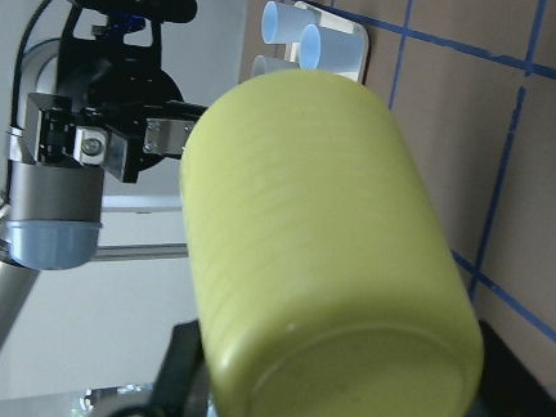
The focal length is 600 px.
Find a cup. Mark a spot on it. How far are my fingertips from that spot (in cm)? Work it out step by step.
Where the fingertips would meet: at (332, 350), depth ~ 16.0 cm
Cup: at (283, 22), depth ~ 105.2 cm
Forward = object depth - fingertip depth = 105.2 - 16.0 = 89.2 cm
Right of the fingertips ~ -2.0 cm
Down from the fingertips ~ -25.6 cm
Total distance = sqrt(forward**2 + right**2 + down**2) = sqrt(89.2**2 + (-2.0)**2 + (-25.6)**2) = 92.8 cm
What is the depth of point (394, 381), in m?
0.125
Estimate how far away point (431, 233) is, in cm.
13.9
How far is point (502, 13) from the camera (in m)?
0.650
